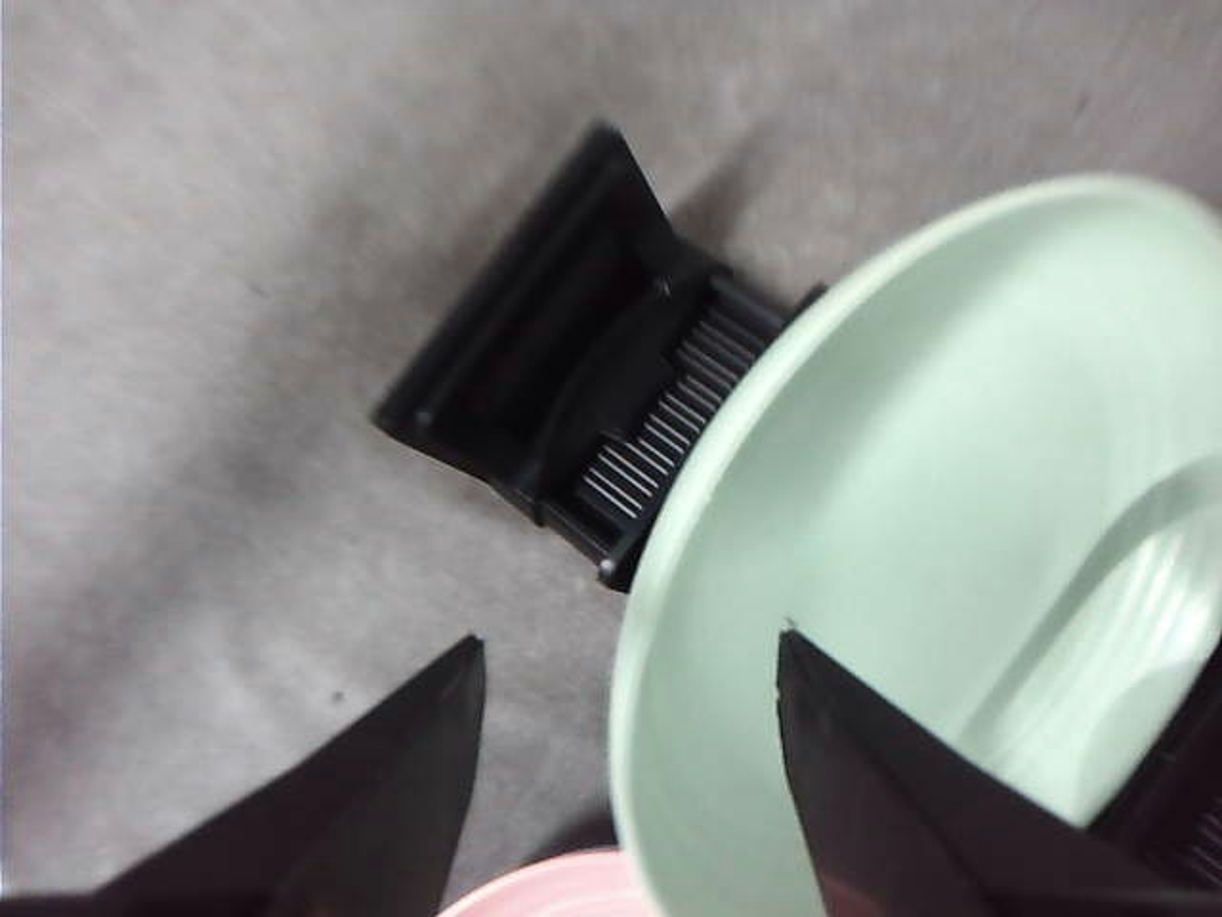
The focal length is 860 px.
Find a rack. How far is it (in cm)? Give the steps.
Pixel: (552, 390)
Edge pixels: (503, 496), (683, 238)
Apparent span = sqrt((683 - 503)**2 + (496 - 238)**2) = 315 px
Real span ~ 11.0 cm
Depth = focal length * real span / apparent span = 860 * 11.0 / 315 = 30.0 cm
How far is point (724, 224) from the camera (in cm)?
32.6
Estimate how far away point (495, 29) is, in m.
0.372
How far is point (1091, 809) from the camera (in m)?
0.239
